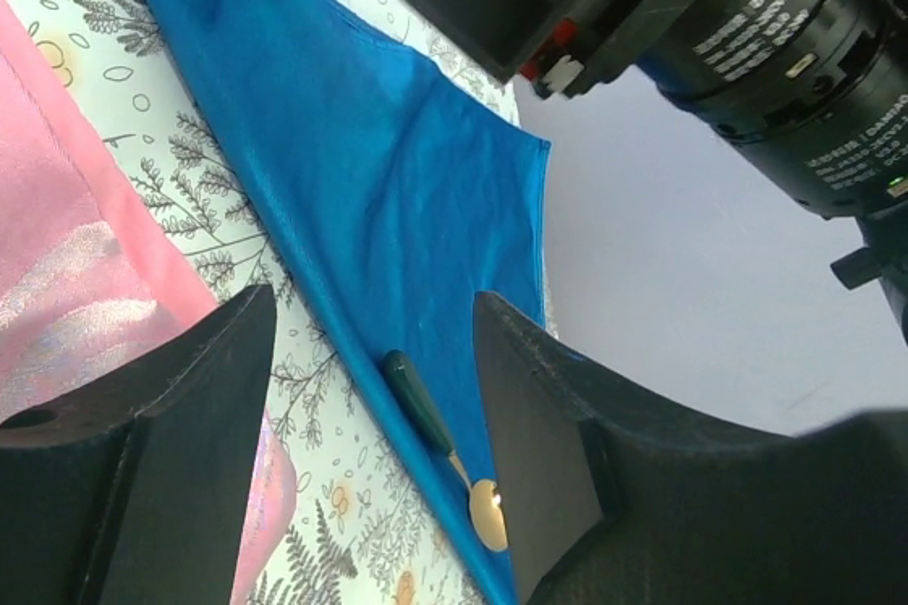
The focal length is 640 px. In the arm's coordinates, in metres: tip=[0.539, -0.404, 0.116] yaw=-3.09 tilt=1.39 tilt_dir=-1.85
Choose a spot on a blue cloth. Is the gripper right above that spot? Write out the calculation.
Blue cloth: pixel (395, 191)
Where the gripper would land: (145, 326)
Gap right in the picture ≈ 0.156 m
Gap up in the picture ≈ 0.096 m
Picture right, in the arm's axes = (cos(yaw), sin(yaw)) = (cos(-3.09), sin(-3.09)) = (-0.999, -0.052)
Picture up, in the arm's axes = (-sin(yaw), cos(yaw)) = (0.052, -0.999)
Move = gap right × picture right + gap up × picture up = 0.156 × (-0.999, -0.052) + 0.096 × (0.052, -0.999) = (-0.151, -0.104) m
Goal = tip + move = (0.539, -0.404) + (-0.151, -0.104) = (0.388, -0.508) m
Length of the move = √((-0.151)² + (-0.104)²) = 0.183 m
Lined up (within 0.02 m)? 0.183 ≥ 0.02, so no
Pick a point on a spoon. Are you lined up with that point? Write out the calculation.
Spoon: pixel (410, 390)
Where the gripper would land: (145, 326)
Gap right in the picture ≈ 0.164 m
Gap up in the picture ≈ -0.008 m
Picture right, in the arm's axes = (cos(yaw), sin(yaw)) = (cos(-3.09), sin(-3.09)) = (-0.999, -0.052)
Picture up, in the arm's axes = (-sin(yaw), cos(yaw)) = (0.052, -0.999)
Move = gap right × picture right + gap up × picture up = 0.164 × (-0.999, -0.052) + (-0.008) × (0.052, -0.999) = (-0.164, -0.001) m
Goal = tip + move = (0.539, -0.404) + (-0.164, -0.001) = (0.375, -0.405) m
Length of the move = √((-0.164)² + (-0.001)²) = 0.164 m
Lined up (within 0.02 m)? 0.164 ≥ 0.02, so no
